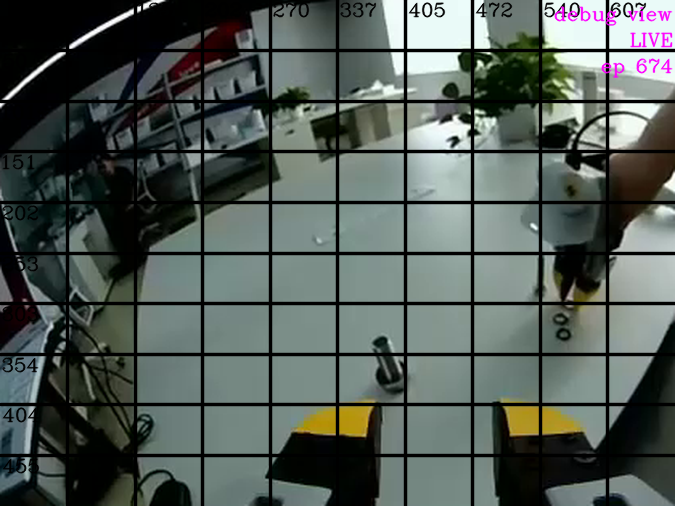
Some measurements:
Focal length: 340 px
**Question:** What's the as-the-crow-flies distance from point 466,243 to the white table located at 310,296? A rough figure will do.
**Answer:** 269 millimetres

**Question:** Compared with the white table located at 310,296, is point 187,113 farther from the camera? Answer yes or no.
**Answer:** yes

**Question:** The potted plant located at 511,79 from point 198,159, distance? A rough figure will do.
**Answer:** 2479 millimetres

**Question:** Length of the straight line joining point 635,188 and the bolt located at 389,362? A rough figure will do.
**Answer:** 294 millimetres

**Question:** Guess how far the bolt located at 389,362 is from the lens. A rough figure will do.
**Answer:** 326 millimetres

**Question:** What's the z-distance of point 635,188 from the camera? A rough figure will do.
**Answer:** 216 millimetres

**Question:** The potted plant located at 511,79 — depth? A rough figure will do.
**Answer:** 811 millimetres

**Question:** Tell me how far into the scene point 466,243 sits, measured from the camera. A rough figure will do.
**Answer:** 533 millimetres

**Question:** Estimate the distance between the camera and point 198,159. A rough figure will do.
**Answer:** 2620 millimetres

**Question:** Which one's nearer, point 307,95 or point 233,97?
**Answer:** point 307,95

